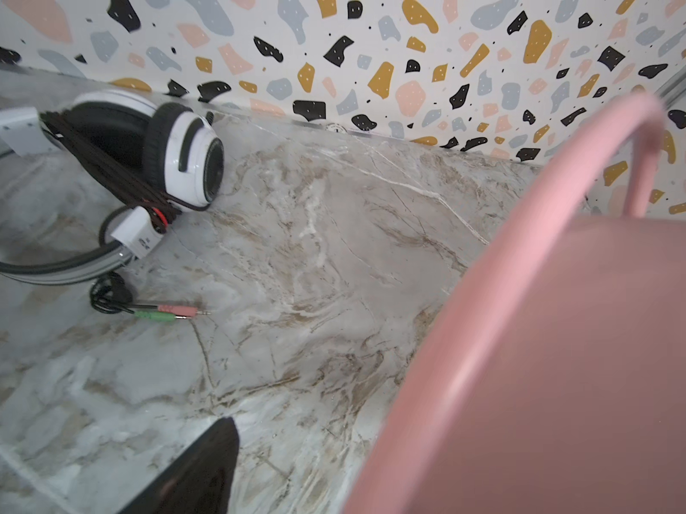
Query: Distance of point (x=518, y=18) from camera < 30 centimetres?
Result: no
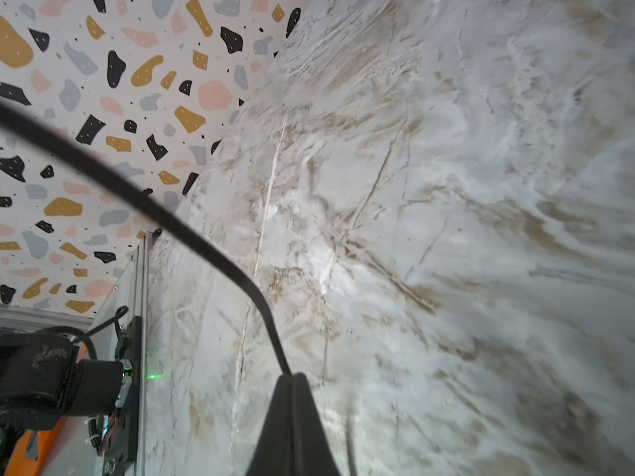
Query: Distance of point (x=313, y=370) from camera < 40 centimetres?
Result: yes
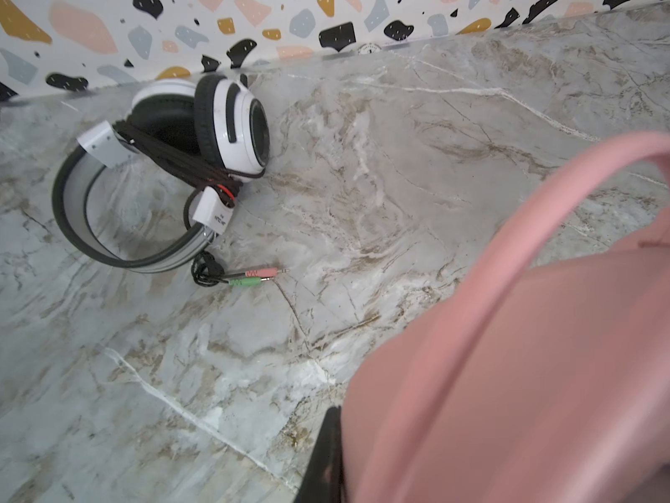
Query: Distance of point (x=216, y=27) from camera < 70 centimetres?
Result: yes
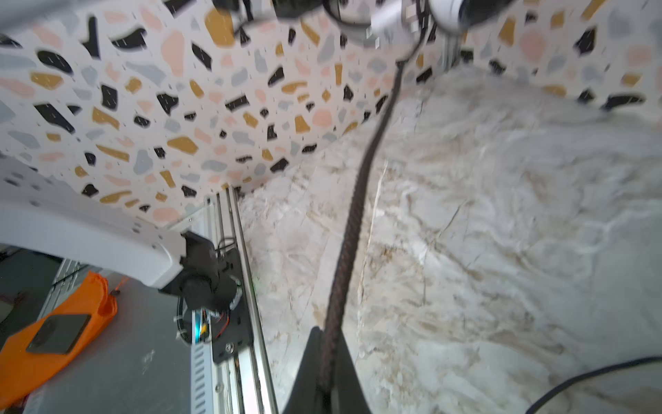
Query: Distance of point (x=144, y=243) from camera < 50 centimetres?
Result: yes
